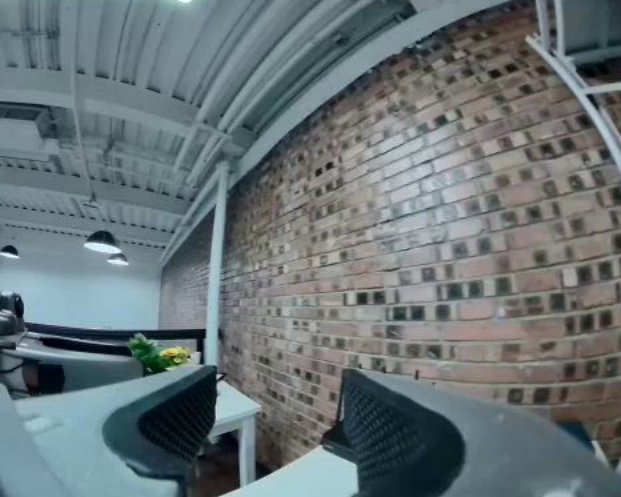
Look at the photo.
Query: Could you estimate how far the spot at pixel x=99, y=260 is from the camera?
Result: It's 267.4 centimeters away.
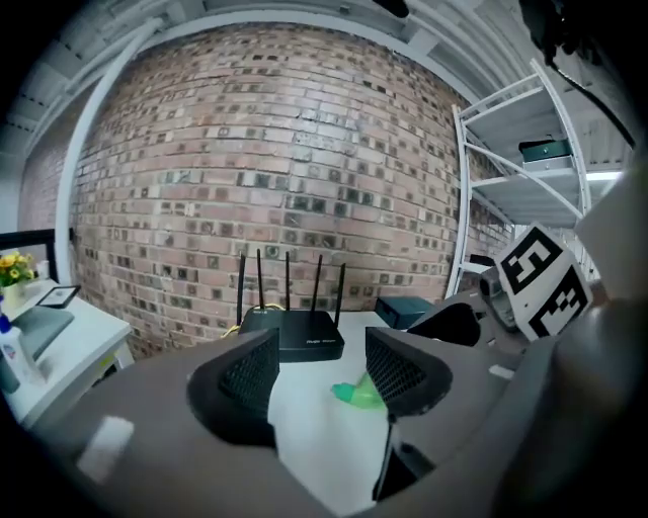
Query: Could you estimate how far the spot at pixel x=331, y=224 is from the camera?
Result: It's 53.3 centimeters away.
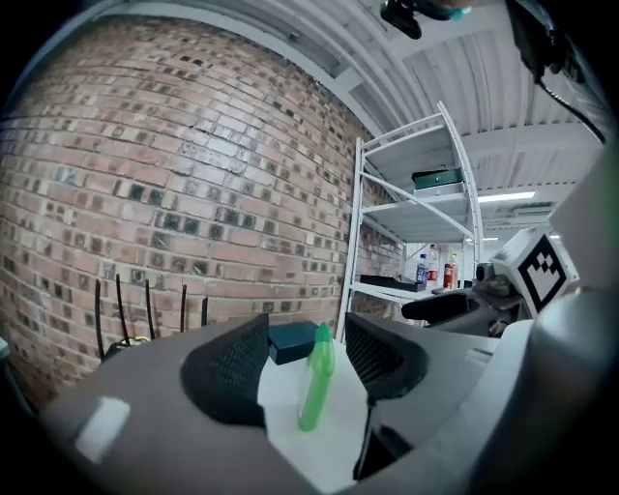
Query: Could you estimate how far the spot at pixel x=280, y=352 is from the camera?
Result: It's 38.9 centimeters away.
